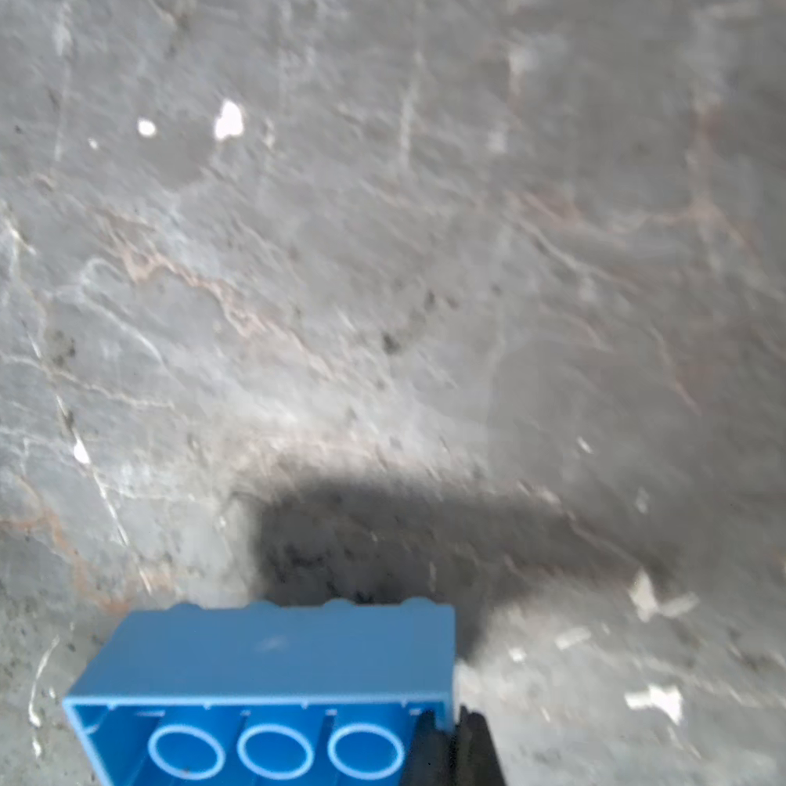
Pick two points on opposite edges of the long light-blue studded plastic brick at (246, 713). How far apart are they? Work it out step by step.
Actual size ≈ 7.1 cm
Edge pixels: (69, 717), (453, 710)
Size in pixels = √((453 - 69)² + (717 - 710)²) = 384 px
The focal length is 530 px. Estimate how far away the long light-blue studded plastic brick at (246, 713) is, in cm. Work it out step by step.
Distance from the camera = focal length · actual size / size in pixels = 530 · 7.1 / 384 = 9.8 cm
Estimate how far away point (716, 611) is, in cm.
10.2
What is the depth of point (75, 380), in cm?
11.4
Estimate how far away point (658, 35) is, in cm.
7.5
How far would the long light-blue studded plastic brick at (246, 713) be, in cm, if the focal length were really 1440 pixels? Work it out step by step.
Distance from the camera = focal length · actual size / size in pixels = 1440 · 7.1 / 384 = 26.6 cm
